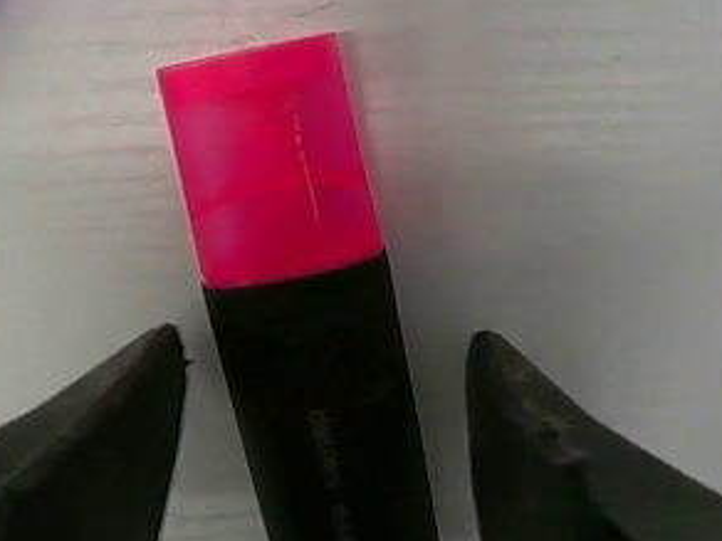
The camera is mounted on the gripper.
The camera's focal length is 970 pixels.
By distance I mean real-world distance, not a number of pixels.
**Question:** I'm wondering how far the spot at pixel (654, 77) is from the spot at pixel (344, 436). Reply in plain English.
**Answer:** approx 7.0 cm

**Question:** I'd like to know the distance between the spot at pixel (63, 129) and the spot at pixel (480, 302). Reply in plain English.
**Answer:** Best guess: 7.0 cm.

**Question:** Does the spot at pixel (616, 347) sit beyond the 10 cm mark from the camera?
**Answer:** Yes

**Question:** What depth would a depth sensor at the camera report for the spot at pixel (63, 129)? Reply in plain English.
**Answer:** 14.8 cm from the camera.

